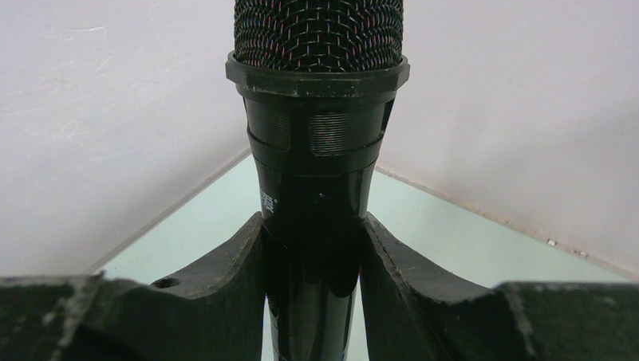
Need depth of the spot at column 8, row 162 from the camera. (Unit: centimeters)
Approximately 45.6 cm

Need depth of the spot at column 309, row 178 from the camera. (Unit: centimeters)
Approximately 9.4 cm

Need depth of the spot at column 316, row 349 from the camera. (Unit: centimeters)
Approximately 13.5 cm

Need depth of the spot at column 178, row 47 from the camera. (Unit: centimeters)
Approximately 59.9 cm

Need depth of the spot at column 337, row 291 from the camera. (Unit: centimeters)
Approximately 12.1 cm

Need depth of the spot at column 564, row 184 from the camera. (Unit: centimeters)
Approximately 56.8 cm

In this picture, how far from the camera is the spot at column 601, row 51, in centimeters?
Approximately 44.6 cm

